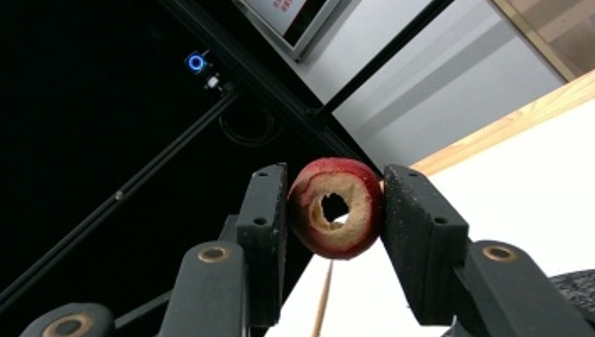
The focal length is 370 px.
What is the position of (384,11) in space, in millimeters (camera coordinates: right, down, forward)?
(331, -599, 1390)

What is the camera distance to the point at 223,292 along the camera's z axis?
2.32 inches

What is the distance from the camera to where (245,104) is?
1.53 meters

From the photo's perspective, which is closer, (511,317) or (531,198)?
(511,317)

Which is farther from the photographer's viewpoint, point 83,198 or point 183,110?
point 183,110

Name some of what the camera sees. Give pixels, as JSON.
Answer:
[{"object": "cored fruit ring", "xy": [337, 207]}]

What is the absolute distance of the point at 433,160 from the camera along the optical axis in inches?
19.72

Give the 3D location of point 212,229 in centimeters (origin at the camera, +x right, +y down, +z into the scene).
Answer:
(-30.5, 21.8, 132.3)

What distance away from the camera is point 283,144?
1576 millimetres

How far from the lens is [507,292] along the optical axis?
0.06 metres

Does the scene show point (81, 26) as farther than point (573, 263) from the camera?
Yes

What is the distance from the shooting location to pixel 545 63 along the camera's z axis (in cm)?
123.2

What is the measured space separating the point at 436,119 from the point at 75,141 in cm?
134.5

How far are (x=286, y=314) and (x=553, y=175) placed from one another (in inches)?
14.28

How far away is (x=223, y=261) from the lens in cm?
6.7

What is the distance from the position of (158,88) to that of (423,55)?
102.0 cm

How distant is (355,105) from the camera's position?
1708mm

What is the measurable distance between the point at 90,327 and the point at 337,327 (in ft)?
1.13
